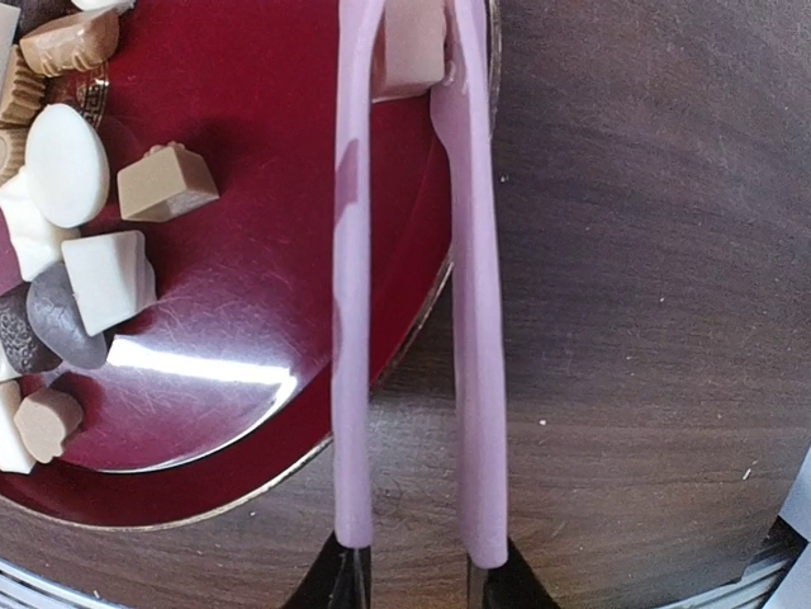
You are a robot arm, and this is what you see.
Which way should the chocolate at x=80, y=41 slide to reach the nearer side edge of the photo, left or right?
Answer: left
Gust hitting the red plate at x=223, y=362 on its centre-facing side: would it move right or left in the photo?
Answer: left
